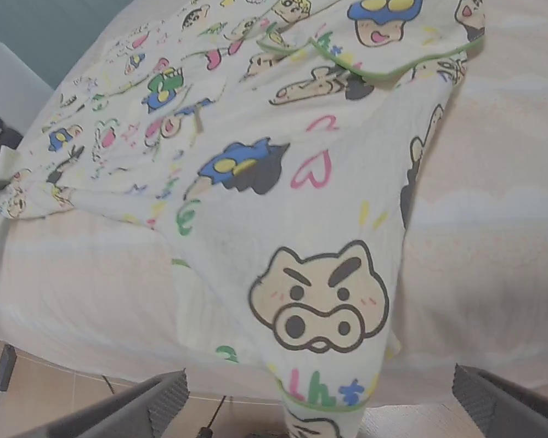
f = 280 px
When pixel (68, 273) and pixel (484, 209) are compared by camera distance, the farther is pixel (68, 273).
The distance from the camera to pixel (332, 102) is 5.7 in.
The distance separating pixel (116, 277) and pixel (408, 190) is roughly 7.1 in.
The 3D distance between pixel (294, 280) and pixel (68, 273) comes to 7.9 in.
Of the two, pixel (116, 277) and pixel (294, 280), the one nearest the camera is pixel (294, 280).
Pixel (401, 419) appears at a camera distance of 15.5 in.
